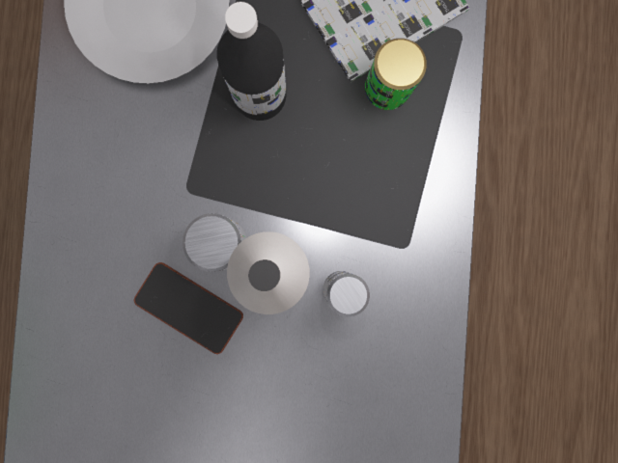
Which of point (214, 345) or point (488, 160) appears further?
point (488, 160)

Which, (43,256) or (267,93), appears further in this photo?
(43,256)

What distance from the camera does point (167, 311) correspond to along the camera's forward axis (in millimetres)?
904

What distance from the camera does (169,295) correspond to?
35.64 inches

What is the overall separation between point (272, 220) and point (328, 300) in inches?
7.24

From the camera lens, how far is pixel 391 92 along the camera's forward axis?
2.700 ft

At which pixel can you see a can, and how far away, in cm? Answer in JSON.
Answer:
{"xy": [395, 73], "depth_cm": 80.4}

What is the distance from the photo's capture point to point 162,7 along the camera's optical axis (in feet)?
3.030

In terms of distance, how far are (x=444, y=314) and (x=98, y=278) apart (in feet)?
1.625

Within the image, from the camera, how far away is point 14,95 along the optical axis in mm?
1659

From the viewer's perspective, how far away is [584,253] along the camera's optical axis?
65.64 inches

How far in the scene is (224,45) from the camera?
709mm

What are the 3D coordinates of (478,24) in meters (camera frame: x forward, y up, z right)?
(0.934, 0.300, 0.246)

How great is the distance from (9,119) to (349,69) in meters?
1.114

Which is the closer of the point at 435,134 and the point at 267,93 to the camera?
the point at 267,93

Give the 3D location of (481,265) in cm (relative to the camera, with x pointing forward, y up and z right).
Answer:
(166.2, -8.8, 44.5)

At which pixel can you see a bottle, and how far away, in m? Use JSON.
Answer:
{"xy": [267, 273], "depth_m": 0.606}

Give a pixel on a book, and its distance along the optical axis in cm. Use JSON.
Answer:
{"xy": [376, 25], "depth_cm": 91.7}

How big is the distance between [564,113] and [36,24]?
4.562 ft

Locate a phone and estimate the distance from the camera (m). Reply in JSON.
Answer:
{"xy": [188, 308], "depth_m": 0.905}

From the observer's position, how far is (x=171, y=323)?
904mm
